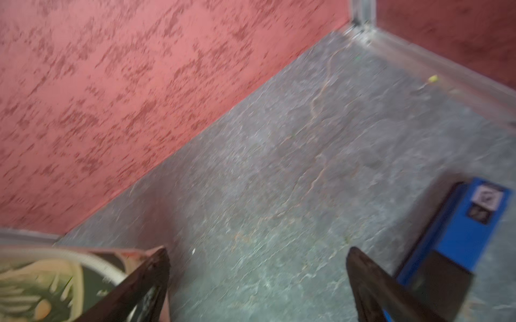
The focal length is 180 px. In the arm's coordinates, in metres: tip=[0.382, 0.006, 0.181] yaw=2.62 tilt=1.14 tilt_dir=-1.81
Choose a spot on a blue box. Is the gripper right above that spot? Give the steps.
Blue box: at (469, 222)
Spot straight below the gripper: (331, 277)
Offset right in the picture ≈ 0.126 m
Offset up in the picture ≈ 0.032 m
Picture right, in the arm's axes = (cos(yaw), sin(yaw)) = (cos(2.62), sin(2.62)) = (-0.867, 0.498)
Picture up, in the arm's axes = (-sin(yaw), cos(yaw)) = (-0.498, -0.867)
Move = offset right × picture right + offset up × picture up = 0.126 × (-0.867, 0.498) + 0.032 × (-0.498, -0.867) = (-0.125, 0.035) m
Target = tip + move = (0.382, 0.006) + (-0.125, 0.035) = (0.257, 0.041) m
Length of the move = √((-0.125)² + 0.035²) = 0.130 m
Lined up (within 0.02 m)? 0.130 ≥ 0.02, so no
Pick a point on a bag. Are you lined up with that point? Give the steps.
Bag: at (42, 284)
Spot straight below the gripper: (331, 277)
Offset right in the picture ≈ -0.258 m
Offset up in the picture ≈ -0.010 m
Picture right, in the arm's axes = (cos(yaw), sin(yaw)) = (cos(2.62), sin(2.62)) = (-0.867, 0.498)
Picture up, in the arm's axes = (-sin(yaw), cos(yaw)) = (-0.498, -0.867)
Move = offset right × picture right + offset up × picture up = -0.258 × (-0.867, 0.498) + (-0.010) × (-0.498, -0.867) = (0.229, -0.120) m
Target = tip + move = (0.382, 0.006) + (0.229, -0.120) = (0.611, -0.114) m
Length of the move = √(0.229² + (-0.120)²) = 0.259 m
Lined up (within 0.02 m)? 0.259 ≥ 0.02, so no
